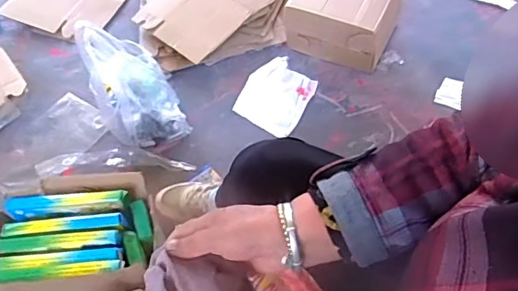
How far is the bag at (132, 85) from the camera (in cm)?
103.0
